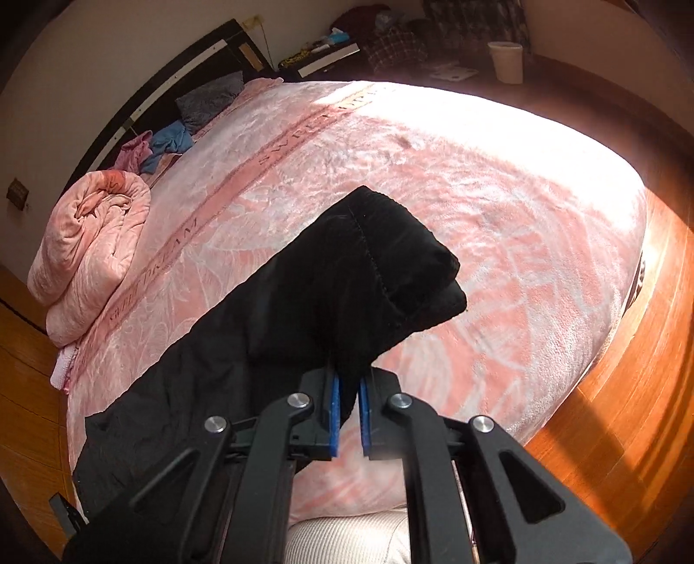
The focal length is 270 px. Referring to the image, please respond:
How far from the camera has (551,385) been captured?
0.132m

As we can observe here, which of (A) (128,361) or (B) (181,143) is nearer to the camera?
(A) (128,361)

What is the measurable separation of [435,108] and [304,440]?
1.519ft

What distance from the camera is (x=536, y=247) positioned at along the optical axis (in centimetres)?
17.8

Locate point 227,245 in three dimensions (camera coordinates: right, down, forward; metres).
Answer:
(-0.182, -0.058, 0.366)

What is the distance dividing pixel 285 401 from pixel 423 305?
0.058 metres

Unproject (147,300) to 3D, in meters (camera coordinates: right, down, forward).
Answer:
(-0.409, 0.032, 0.425)

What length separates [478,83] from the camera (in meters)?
1.168

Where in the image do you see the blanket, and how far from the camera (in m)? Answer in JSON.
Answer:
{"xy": [499, 226], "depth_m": 0.205}

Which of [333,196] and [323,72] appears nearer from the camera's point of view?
[333,196]

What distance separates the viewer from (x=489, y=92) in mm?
1080

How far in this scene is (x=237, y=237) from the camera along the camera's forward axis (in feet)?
1.187

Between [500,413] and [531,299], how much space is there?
0.086 metres

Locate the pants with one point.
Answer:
(347, 286)

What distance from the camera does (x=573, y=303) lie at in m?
0.146

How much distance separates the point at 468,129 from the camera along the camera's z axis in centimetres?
28.9

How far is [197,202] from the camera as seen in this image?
1.757 feet

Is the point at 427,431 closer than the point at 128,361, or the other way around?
the point at 427,431

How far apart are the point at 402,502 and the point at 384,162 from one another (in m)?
0.357
